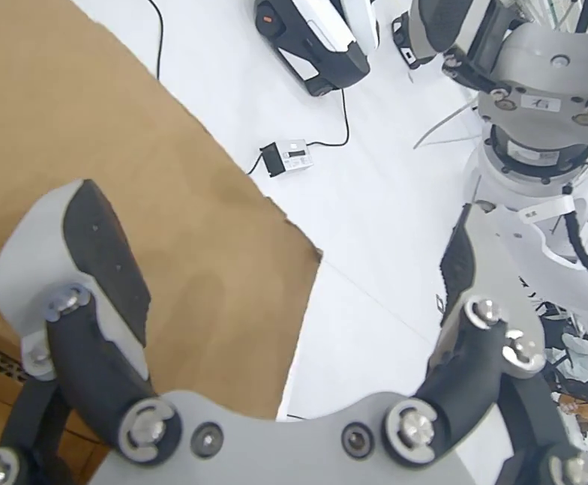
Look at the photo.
Operator: Could you estimate how far the spot at pixel (79, 257) is from the camera?
a) 12.2 cm b) 8.3 cm
Robot: b) 8.3 cm
Operator: depth from camera for the spot at pixel (74, 315)
a) 15.6 cm b) 7.6 cm
Robot: b) 7.6 cm
Operator: Which has the lower depth value, the spot at pixel (483, 70) or the spot at pixel (413, 158)?
a) the spot at pixel (483, 70) b) the spot at pixel (413, 158)
Robot: a) the spot at pixel (483, 70)
Operator: Is the spot at pixel (496, 86) more than 8 cm from where the picture was taken?
a) Yes b) No
Robot: a) Yes
Operator: Estimate the camera's range to the spot at pixel (387, 46).
a) 354.2 cm b) 594.9 cm c) 210.8 cm d) 125.5 cm
Robot: a) 354.2 cm
Operator: How much distance separates the camera from the spot at pixel (566, 278)?
a) 62.4 cm b) 43.0 cm c) 29.6 cm d) 90.6 cm
Robot: c) 29.6 cm
